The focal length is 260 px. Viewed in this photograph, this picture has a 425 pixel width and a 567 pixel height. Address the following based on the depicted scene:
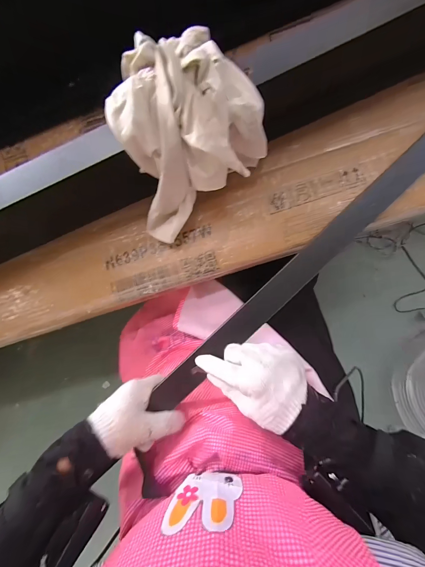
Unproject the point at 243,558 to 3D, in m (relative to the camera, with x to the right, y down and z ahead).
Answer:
(0.021, 0.184, 0.173)

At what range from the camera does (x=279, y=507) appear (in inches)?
8.58

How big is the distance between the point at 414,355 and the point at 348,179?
1007mm

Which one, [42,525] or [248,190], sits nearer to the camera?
[42,525]

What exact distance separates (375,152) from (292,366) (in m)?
0.316

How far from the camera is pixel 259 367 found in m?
0.282

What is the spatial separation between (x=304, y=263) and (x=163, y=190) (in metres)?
0.262

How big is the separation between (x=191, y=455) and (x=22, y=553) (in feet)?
0.577

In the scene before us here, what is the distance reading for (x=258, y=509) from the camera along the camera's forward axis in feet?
0.697

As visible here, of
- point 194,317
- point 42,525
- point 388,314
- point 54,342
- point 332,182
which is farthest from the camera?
point 54,342

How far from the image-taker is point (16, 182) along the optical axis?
0.288 m

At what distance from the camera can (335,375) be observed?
16.70 inches

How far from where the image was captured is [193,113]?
24.5cm

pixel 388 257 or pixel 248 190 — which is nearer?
pixel 248 190

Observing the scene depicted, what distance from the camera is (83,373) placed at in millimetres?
1327

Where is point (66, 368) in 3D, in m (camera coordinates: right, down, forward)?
(-0.726, 0.422, 1.287)

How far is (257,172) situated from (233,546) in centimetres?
40.0

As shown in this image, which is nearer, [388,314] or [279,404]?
[279,404]

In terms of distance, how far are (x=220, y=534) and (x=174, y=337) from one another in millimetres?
286

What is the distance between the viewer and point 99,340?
1.325 metres

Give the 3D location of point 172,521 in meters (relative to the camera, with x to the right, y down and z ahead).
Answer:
(-0.032, 0.187, 0.204)

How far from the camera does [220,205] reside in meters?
0.380

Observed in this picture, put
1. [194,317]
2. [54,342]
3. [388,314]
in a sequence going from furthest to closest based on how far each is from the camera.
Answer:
1. [54,342]
2. [388,314]
3. [194,317]
